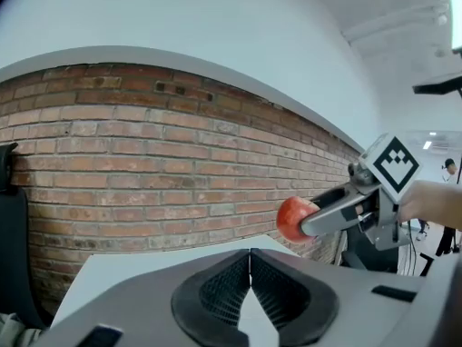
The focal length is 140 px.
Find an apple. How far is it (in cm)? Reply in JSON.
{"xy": [294, 209], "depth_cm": 19.4}
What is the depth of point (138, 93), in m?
0.34
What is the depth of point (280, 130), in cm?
69.6
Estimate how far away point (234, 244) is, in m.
0.60
